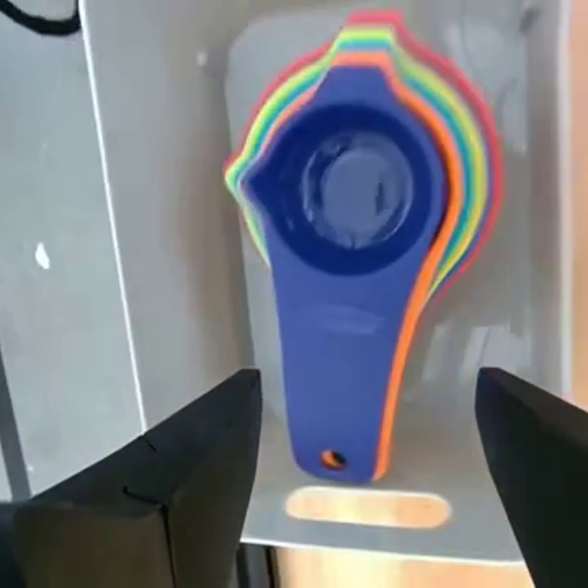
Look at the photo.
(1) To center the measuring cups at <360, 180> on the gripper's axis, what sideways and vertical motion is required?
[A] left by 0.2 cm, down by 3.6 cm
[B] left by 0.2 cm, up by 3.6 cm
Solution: [B]
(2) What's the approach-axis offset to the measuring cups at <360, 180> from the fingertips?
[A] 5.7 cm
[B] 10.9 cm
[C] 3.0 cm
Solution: [A]
